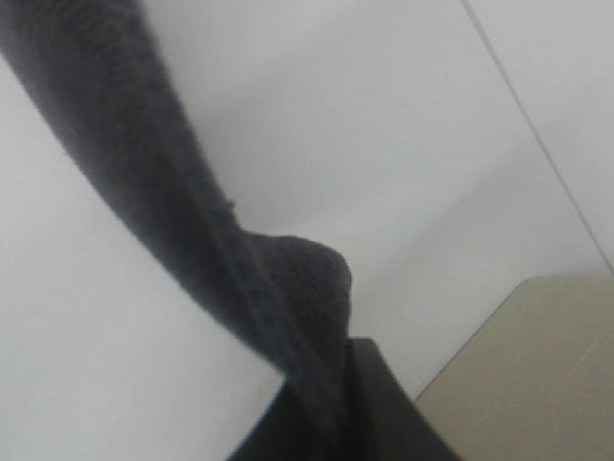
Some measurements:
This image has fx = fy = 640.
Question: distance camera the spot at pixel (471, 434)
Options: 75.5 cm | 34.6 cm
Answer: 34.6 cm

Question: How far is the spot at pixel (510, 164) from where the picture was taken?
Options: 217.2 cm | 131.4 cm | 48.1 cm | 79.5 cm
Answer: 48.1 cm

Question: For the log: distance between the spot at pixel (430, 135) and the spot at pixel (471, 434)?
Options: 126.4 cm | 69.4 cm | 38.1 cm | 20.9 cm
Answer: 20.9 cm

Question: Compare the depth of the spot at pixel (395, 269) and the spot at pixel (355, 446). Which is farther?
Options: the spot at pixel (355, 446) | the spot at pixel (395, 269)
Answer: the spot at pixel (395, 269)

